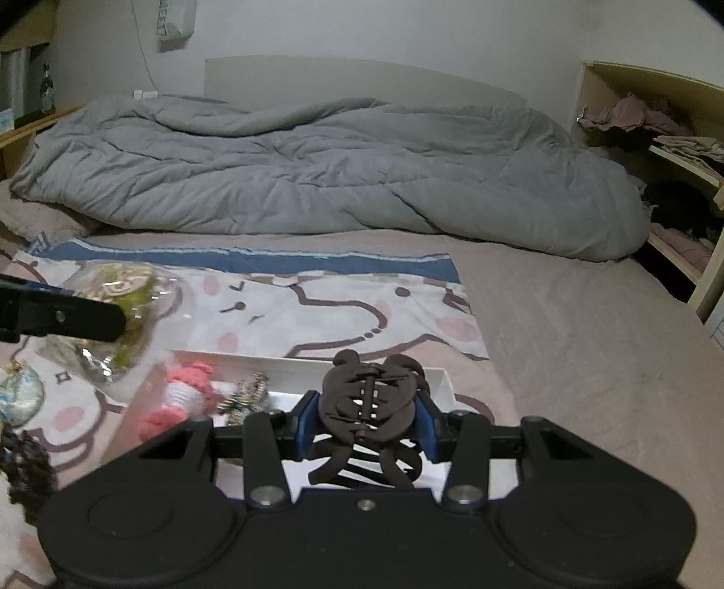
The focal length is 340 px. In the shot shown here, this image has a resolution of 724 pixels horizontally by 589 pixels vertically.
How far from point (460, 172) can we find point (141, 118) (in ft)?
3.08

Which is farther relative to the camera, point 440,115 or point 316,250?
point 440,115

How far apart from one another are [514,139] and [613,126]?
1.280 ft

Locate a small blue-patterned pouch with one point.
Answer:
[20,400]

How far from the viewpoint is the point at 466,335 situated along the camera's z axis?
0.45 m

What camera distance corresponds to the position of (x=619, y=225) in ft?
2.33

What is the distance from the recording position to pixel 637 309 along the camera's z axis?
1.894ft

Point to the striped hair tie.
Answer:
(246,397)

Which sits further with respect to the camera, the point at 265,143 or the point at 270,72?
the point at 270,72

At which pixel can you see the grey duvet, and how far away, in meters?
[316,181], 0.684 meters

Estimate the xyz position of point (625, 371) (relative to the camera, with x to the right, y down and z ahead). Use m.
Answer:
(0.426, 0.094, 0.436)

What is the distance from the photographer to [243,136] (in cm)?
83.8

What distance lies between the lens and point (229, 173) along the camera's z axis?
0.68 metres

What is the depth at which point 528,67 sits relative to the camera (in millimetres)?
900

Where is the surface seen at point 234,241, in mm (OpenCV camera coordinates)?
(-275, -148, 636)

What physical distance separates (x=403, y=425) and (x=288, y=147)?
0.88 meters

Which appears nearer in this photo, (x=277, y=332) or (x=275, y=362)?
(x=275, y=362)

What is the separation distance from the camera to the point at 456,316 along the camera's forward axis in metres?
0.48

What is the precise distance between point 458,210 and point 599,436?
54.1 cm

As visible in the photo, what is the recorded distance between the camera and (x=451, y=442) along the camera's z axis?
94mm

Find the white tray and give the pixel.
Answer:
(434,376)
